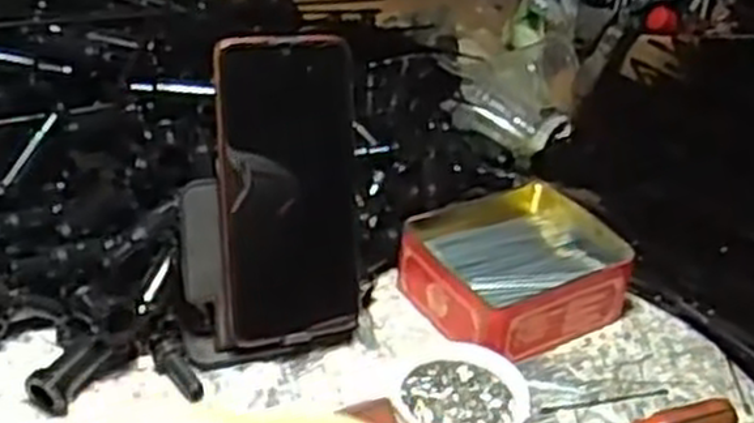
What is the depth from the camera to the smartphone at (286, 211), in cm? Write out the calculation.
Edge pixels: (282, 35), (288, 345)
Physical size across the view ≈ 17.1 cm
Apparent size = √((288 - 282)² + (345 - 35)²) = 310 px
Focal length ≈ 1000 px
Depth = focal length × physical size / apparent size = 1000 × 17.1 / 310 = 55.2 cm
